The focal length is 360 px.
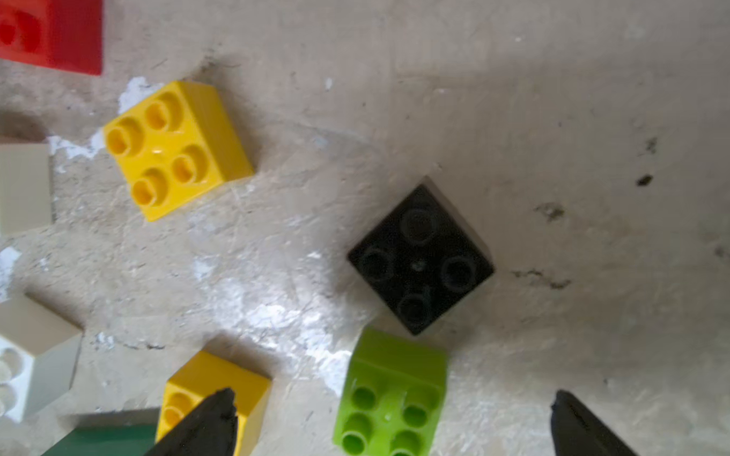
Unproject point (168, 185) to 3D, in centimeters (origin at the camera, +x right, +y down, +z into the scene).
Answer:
(-6.2, -1.3, 11.8)

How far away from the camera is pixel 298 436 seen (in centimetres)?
15.3

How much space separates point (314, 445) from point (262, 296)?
6.1 centimetres

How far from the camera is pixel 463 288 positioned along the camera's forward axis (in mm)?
102

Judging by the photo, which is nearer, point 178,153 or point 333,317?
point 178,153

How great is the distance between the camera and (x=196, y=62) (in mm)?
127

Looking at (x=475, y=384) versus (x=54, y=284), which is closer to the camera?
(x=475, y=384)

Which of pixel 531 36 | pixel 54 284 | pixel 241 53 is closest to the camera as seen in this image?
pixel 531 36

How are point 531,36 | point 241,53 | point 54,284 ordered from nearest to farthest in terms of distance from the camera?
point 531,36, point 241,53, point 54,284

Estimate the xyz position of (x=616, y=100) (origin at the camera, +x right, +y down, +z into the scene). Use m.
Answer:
(0.074, -0.035, 0.100)

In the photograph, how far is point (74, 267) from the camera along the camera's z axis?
0.159 m

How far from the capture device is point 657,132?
0.327ft

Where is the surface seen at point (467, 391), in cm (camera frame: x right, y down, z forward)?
(3.8, 5.5, 13.2)

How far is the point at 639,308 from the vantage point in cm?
11.2

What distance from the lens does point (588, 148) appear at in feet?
0.344

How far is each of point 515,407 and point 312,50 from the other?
0.440ft

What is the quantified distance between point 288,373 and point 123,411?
0.084 metres

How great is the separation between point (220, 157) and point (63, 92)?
0.255 feet

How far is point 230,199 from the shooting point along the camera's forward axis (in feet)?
0.445

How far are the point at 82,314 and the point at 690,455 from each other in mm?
237

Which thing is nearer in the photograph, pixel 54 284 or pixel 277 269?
pixel 277 269

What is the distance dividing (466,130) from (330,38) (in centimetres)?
5.2

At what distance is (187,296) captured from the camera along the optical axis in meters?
0.150
